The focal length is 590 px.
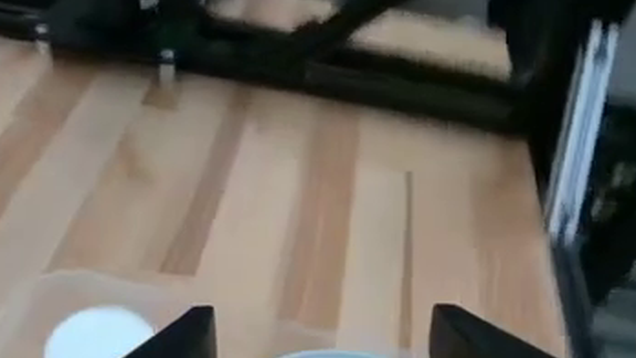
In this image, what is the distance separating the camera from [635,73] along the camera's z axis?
0.597m

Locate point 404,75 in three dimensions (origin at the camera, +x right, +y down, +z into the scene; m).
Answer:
(0.076, -0.091, 0.543)

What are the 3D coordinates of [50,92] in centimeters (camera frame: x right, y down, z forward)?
(-21.5, -6.9, 46.6)

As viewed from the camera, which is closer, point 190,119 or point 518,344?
point 518,344

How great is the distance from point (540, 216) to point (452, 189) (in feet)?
0.220

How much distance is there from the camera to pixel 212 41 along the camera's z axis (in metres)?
0.524

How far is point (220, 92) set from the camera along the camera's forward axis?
0.505 meters

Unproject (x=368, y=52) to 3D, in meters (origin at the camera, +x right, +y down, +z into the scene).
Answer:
(0.044, -0.114, 0.553)

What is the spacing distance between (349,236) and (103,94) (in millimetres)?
235

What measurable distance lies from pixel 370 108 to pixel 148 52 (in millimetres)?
193

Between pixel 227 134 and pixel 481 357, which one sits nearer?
pixel 481 357

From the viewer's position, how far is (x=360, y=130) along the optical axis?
495mm

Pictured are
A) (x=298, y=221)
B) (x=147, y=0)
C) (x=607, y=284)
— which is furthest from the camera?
(x=607, y=284)

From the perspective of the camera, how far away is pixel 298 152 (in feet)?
1.514

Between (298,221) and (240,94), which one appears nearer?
(298,221)

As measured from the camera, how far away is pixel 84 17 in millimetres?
495

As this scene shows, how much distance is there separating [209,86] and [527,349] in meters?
0.452

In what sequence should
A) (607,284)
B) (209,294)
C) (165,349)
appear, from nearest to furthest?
1. (165,349)
2. (209,294)
3. (607,284)

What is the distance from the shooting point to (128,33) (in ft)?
1.630

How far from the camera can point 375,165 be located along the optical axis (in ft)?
1.526

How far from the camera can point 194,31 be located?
52.4cm

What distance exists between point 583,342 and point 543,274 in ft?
0.178

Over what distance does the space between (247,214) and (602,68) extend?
28.0 cm
